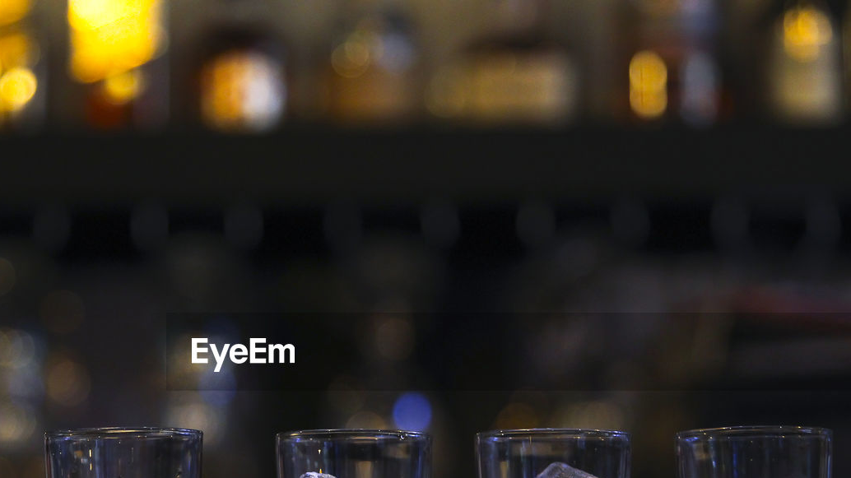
Operator: What's the camera depth reading for the glass rim located at [755, 431]? Measure in mm. Answer in JSON.
Robot: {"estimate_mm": 914}
Operator: distance camera the surface at [798, 460]
Measure in mm. Answer in JSON.
Robot: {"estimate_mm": 916}
Operator: I want to know how far the surface at [510, 465] is from the camera. Measure in mm. Answer in JSON.
Robot: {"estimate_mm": 920}
Operator: Camera-to-surface at [310, 472] range? Measure in mm. Answer in JSON.
Robot: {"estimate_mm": 917}
Operator: How far is the surface at [567, 441] from where the picture was taken? Measure in mm. Answer in JSON.
Robot: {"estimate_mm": 917}
